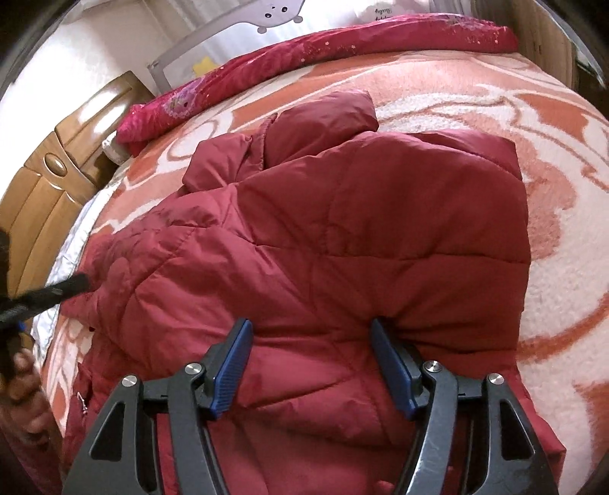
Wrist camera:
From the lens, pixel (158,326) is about 10.8 cm away.
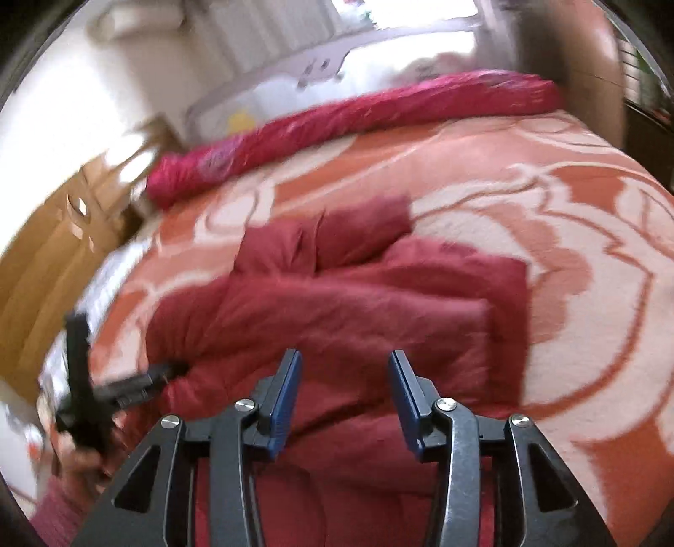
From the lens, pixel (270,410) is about 7.4 cm away.
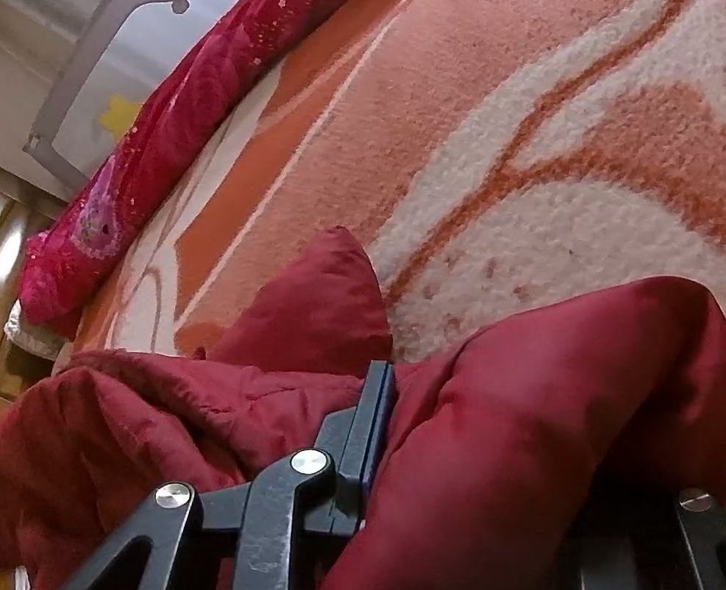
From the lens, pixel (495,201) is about 20.3 cm away.
